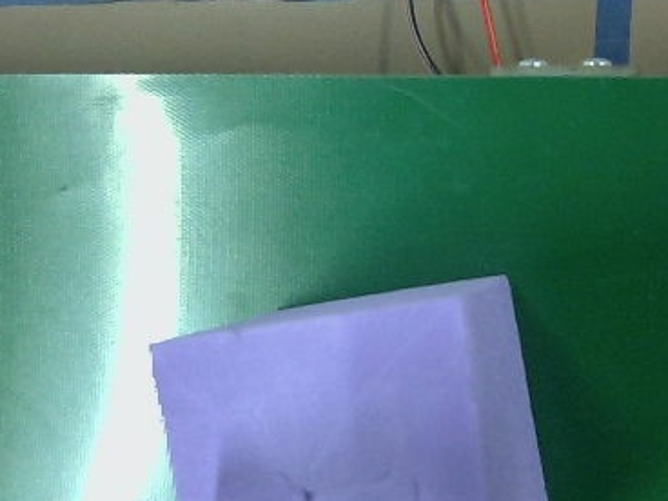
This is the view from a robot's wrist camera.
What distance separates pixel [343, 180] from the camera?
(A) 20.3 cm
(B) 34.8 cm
A

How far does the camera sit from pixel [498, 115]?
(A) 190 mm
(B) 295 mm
A

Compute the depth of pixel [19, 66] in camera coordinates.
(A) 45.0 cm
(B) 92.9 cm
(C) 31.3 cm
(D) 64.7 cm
C

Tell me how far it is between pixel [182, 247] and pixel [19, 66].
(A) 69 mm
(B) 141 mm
B

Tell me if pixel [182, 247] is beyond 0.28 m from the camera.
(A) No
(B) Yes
A

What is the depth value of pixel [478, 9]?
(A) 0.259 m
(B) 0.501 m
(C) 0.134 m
A

